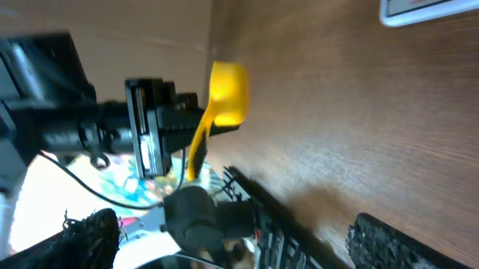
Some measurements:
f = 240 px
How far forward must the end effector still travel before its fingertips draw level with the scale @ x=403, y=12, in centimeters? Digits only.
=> 15.6
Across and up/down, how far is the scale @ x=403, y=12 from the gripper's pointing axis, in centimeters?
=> right: 13.8; up: 8.0
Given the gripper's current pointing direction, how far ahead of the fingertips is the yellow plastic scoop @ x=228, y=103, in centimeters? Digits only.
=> 14.5
